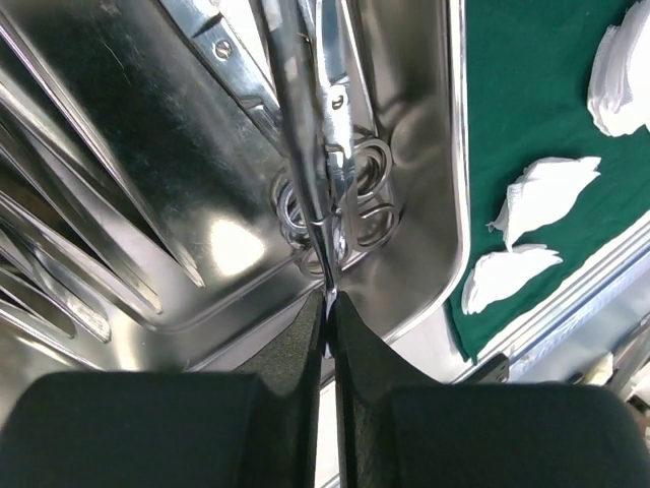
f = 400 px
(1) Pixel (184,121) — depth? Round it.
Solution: 12 centimetres.
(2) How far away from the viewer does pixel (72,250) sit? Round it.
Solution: 12 centimetres.
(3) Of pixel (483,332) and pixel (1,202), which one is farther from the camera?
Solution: Pixel (483,332).
